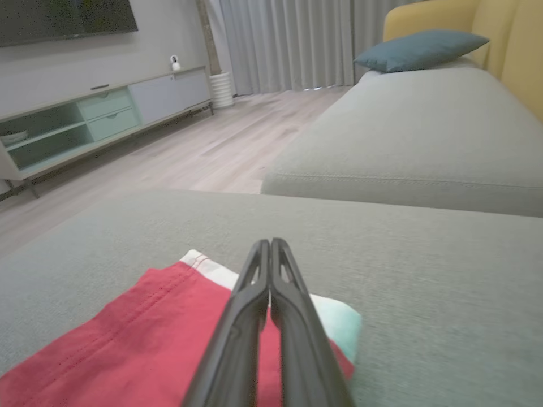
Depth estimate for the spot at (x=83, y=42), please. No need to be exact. 222 centimetres
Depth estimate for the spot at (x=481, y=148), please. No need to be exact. 48 centimetres
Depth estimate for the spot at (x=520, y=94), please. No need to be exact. 86 centimetres
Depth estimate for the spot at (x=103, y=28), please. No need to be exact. 230 centimetres
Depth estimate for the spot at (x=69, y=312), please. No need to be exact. 25 centimetres
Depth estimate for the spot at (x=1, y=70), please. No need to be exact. 176 centimetres
